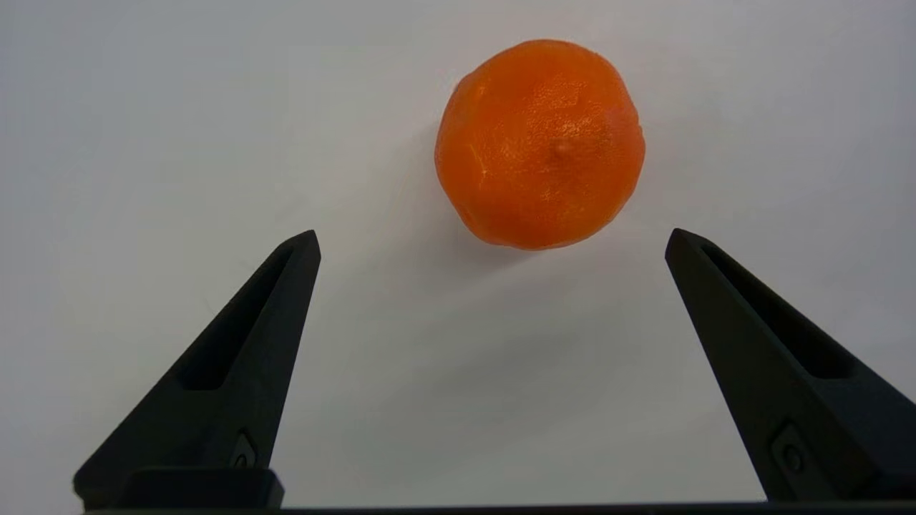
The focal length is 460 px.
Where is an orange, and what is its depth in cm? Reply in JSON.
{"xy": [539, 141], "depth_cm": 14.0}
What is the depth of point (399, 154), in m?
0.22
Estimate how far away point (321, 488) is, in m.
0.25
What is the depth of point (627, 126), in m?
0.15
